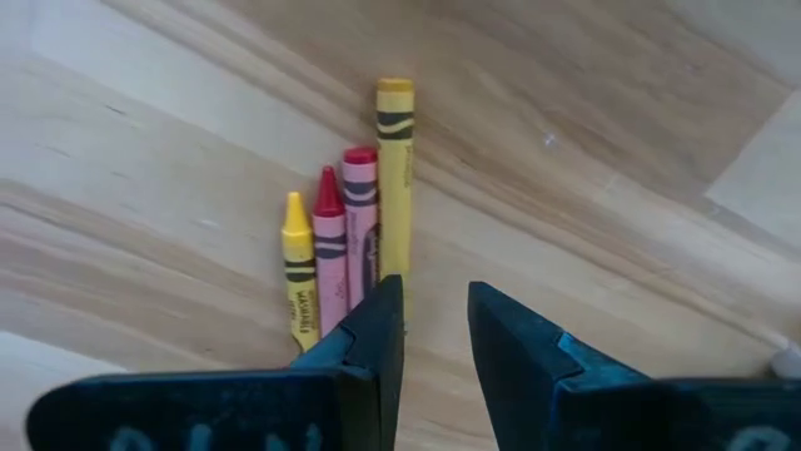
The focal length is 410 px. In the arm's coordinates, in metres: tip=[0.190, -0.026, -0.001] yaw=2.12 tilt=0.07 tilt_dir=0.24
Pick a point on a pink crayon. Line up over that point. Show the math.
Pink crayon: pixel (359, 158)
Spot straight below the gripper: (443, 272)
Error right in the image: about -0.022 m
Error up in the image: about 0.036 m
Image right, in the arm's axes = (cos(yaw), sin(yaw)) = (cos(2.12), sin(2.12)) = (-0.522, 0.853)
Image up, in the arm's axes = (-sin(yaw), cos(yaw)) = (-0.853, -0.522)
Move = error right * image right + error up * image up = -0.022 * (-0.522, 0.853) + 0.036 * (-0.853, -0.522) = (-0.019, -0.038) m
Target = tip + move = (0.190, -0.026) + (-0.019, -0.038) = (0.171, -0.064) m
Length of the move = sqrt((-0.019)^2 + (-0.038)^2) = 0.042 m
Already lined up (within 0.02 m)? 0.042 >= 0.02, so no
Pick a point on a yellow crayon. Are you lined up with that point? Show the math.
Yellow crayon: pixel (396, 88)
Spot straight below the gripper: (443, 272)
Error right in the image: about -0.013 m
Error up in the image: about 0.053 m
Image right, in the arm's axes = (cos(yaw), sin(yaw)) = (cos(2.12), sin(2.12)) = (-0.522, 0.853)
Image up, in the arm's axes = (-sin(yaw), cos(yaw)) = (-0.853, -0.522)
Move = error right * image right + error up * image up = -0.013 * (-0.522, 0.853) + 0.053 * (-0.853, -0.522) = (-0.038, -0.039) m
Target = tip + move = (0.190, -0.026) + (-0.038, -0.039) = (0.152, -0.065) m
Length of the move = sqrt((-0.038)^2 + (-0.039)^2) = 0.054 m
Lined up (within 0.02 m)? 0.054 >= 0.02, so no
